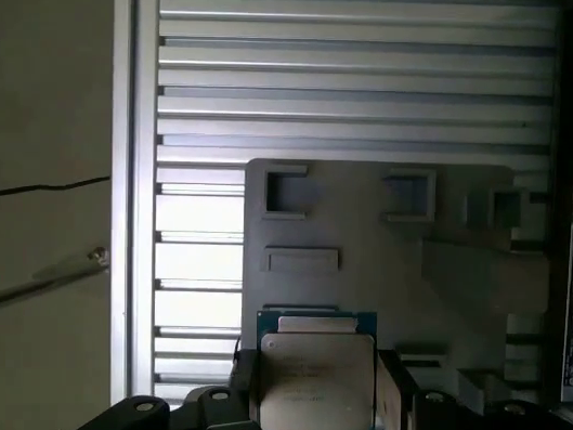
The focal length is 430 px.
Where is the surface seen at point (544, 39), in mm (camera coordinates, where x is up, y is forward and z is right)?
(142, 351, 209)

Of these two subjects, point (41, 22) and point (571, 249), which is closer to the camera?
point (571, 249)

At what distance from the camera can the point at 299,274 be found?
343 millimetres

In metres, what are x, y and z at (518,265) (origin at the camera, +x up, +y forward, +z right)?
(-0.025, 0.207, 0.113)

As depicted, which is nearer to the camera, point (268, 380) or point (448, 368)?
point (268, 380)

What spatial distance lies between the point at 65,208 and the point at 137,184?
0.948 m

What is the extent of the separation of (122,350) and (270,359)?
239 millimetres

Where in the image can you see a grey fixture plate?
(370, 219)

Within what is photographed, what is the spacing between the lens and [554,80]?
34.9 centimetres

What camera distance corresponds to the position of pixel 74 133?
1.169 m

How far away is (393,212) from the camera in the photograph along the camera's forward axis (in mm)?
345

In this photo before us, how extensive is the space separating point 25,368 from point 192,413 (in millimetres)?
1335

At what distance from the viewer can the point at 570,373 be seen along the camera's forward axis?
1.088ft

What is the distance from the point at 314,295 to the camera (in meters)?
0.344

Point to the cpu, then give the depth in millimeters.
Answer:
[317, 396], 155 millimeters

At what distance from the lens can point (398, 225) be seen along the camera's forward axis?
34.5 centimetres

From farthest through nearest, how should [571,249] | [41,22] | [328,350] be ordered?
[41,22] > [571,249] > [328,350]

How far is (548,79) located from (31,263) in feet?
4.118

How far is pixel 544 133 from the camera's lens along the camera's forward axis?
352 millimetres
